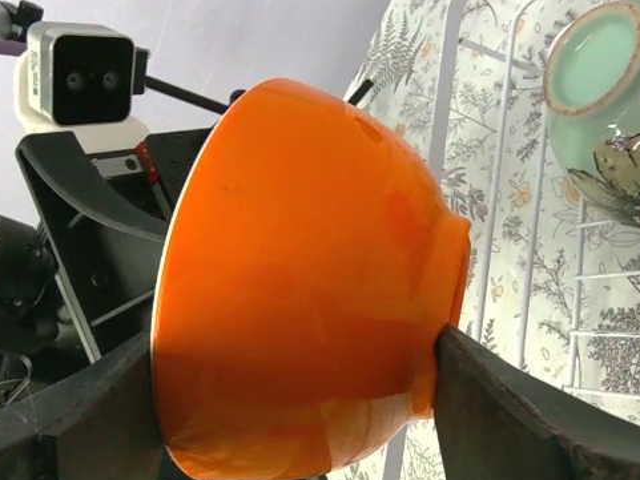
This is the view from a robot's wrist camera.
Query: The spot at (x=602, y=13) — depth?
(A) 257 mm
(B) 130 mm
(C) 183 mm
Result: (A)
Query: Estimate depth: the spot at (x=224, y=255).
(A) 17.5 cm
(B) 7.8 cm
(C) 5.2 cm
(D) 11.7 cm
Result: (D)
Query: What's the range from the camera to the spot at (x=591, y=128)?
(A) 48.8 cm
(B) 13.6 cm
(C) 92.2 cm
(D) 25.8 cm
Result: (D)
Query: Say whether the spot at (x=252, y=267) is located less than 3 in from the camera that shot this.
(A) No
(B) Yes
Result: (A)
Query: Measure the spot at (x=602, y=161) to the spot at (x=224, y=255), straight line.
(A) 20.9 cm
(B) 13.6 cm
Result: (A)
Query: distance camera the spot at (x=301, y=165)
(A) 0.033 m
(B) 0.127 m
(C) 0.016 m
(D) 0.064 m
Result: (B)
